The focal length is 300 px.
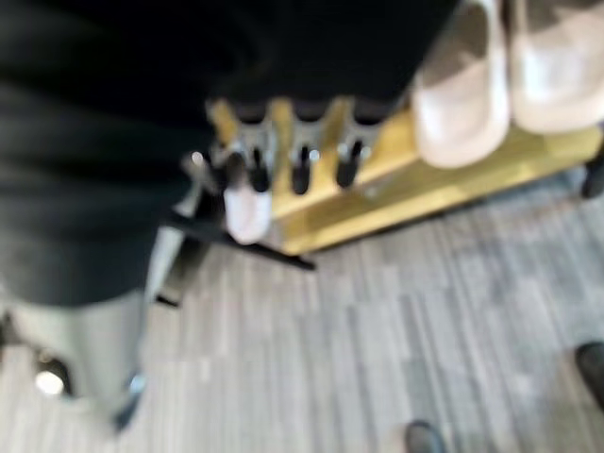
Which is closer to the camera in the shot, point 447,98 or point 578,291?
point 447,98

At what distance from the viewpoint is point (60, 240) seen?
0.096 meters

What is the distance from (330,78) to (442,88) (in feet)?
1.256

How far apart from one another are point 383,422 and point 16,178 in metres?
0.714

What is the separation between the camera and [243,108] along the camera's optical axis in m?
0.098

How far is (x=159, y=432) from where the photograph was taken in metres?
0.971

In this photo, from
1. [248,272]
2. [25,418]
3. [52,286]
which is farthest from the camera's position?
[25,418]

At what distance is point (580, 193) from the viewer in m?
0.542

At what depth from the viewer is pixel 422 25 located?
0.216 ft

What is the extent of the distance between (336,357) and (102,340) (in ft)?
2.137

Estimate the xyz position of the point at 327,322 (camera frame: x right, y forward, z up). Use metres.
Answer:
(0.098, 0.747, -0.206)

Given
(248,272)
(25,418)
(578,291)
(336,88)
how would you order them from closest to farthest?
(336,88), (578,291), (248,272), (25,418)

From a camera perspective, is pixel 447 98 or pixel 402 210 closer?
pixel 447 98

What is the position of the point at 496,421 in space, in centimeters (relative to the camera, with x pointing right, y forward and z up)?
(36.3, 51.6, -31.5)

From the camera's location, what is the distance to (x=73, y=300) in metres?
0.114

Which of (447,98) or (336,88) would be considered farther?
(447,98)

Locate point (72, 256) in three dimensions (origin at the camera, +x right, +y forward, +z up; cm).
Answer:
(-7.3, 10.1, -0.5)

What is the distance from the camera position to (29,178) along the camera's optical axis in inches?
3.17

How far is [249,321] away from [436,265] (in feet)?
1.776

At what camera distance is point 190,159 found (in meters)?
0.100

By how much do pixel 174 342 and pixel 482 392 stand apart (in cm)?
92.8

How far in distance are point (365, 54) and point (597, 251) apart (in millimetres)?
682

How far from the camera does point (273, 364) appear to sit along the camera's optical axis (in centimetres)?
81.1
